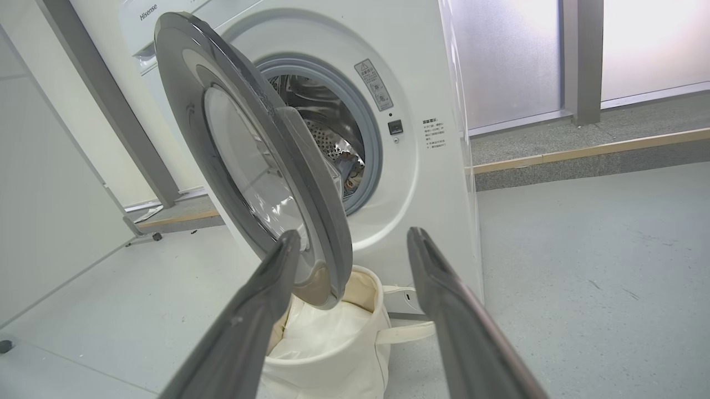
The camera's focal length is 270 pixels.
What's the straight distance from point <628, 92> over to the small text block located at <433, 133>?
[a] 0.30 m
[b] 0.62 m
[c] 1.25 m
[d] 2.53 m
c
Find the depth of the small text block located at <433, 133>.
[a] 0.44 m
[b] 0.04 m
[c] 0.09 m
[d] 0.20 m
a
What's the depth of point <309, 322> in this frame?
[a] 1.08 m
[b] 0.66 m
b
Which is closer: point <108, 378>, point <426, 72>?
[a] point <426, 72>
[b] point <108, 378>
a
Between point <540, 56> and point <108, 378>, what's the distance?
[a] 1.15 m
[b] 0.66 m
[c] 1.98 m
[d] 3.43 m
c
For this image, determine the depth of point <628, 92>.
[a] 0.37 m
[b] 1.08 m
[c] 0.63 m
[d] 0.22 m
b
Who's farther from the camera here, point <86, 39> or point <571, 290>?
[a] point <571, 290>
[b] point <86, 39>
b
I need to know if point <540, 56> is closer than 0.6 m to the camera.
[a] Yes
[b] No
b
